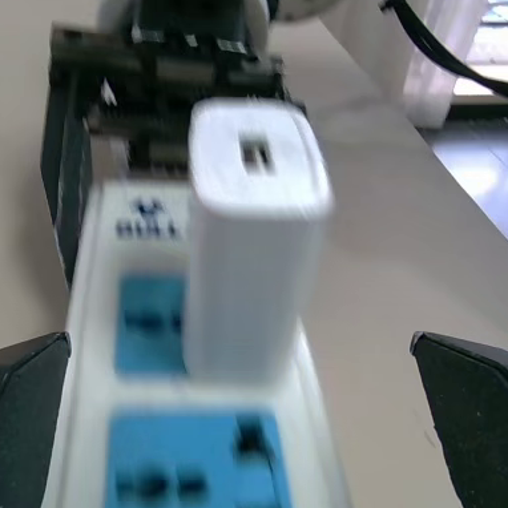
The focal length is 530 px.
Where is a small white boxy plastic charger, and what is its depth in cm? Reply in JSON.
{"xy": [259, 180], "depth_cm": 8.7}
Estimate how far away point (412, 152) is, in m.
0.26
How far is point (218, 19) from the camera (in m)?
0.17
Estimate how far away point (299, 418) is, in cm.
10.9
